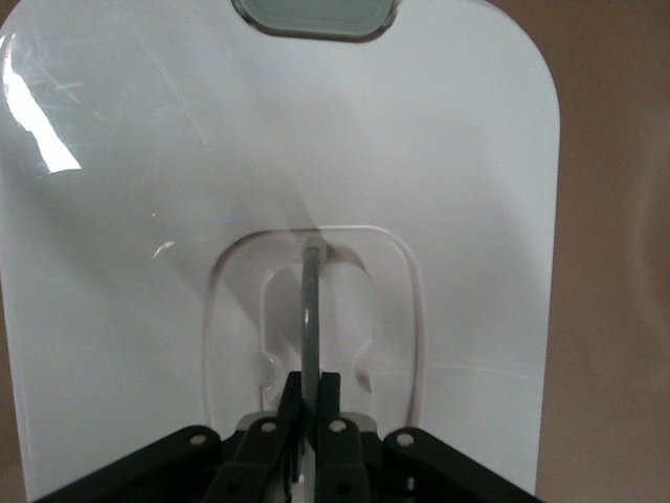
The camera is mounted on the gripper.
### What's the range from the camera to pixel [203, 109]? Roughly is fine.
151 millimetres or so.

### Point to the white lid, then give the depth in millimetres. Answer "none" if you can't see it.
[157, 209], 155 millimetres

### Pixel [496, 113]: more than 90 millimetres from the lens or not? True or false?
true

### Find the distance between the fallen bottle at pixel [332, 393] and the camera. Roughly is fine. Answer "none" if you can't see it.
none

